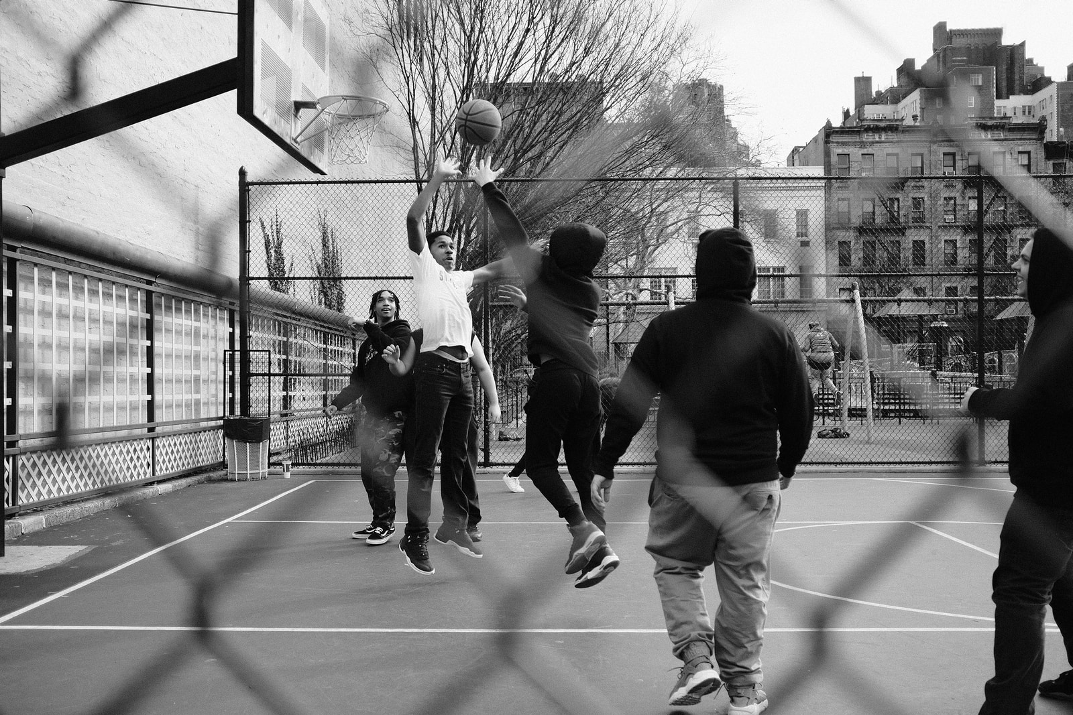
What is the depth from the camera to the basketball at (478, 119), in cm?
369.9
